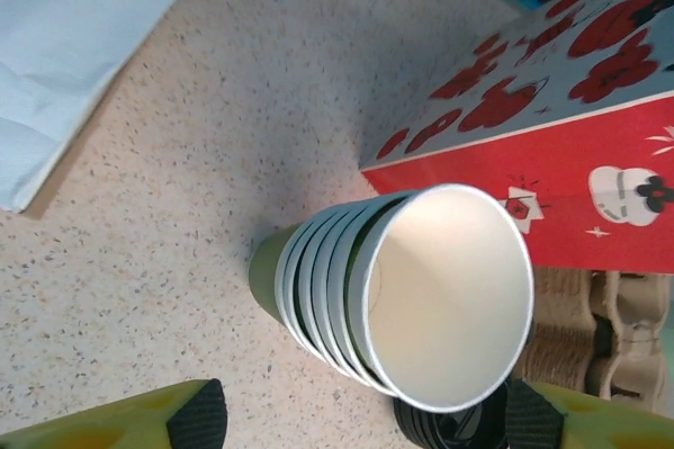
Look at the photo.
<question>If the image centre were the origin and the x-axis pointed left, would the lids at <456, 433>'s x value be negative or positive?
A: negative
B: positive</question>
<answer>A: negative</answer>
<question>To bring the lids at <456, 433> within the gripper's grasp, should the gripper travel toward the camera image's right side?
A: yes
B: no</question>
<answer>A: yes</answer>
